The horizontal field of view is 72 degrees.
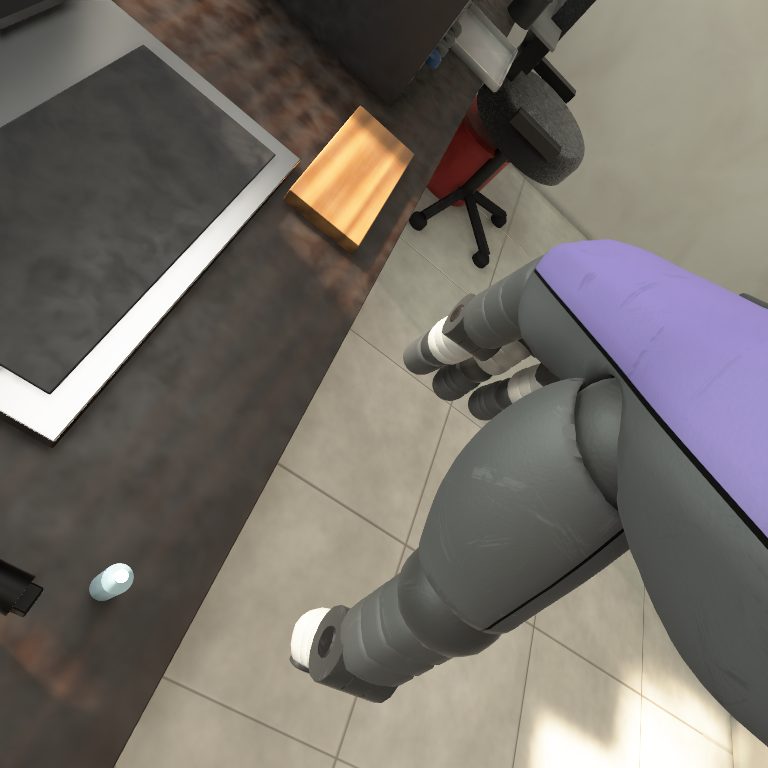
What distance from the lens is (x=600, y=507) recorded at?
0.077 metres

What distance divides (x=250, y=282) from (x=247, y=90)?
362mm

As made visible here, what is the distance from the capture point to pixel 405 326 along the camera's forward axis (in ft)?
6.953

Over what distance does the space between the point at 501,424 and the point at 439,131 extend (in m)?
1.174

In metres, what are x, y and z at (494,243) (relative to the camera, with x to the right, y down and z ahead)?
(0.564, -0.717, 2.715)

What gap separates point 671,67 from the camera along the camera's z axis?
2.547 metres

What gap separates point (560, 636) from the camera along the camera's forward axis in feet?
6.387

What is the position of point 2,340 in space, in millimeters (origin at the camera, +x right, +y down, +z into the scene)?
(-355, -40, 495)

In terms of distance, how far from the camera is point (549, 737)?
5.748 ft

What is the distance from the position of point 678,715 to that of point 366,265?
2.329m

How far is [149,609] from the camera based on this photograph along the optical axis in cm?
50.1

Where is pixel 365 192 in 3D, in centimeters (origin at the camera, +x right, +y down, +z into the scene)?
(-3.0, -31.4, 87.3)

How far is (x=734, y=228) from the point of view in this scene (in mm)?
3000

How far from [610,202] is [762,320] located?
3.469m

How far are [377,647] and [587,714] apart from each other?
2.211m

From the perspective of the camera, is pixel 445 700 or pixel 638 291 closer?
pixel 638 291

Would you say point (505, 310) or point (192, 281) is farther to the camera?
point (192, 281)

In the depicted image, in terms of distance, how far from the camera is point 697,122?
105.47 inches

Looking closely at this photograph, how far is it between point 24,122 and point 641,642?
253.9cm

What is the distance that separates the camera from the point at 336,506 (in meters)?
1.643

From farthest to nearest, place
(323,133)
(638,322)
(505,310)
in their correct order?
1. (323,133)
2. (505,310)
3. (638,322)

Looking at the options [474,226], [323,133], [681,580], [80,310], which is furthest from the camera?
[474,226]
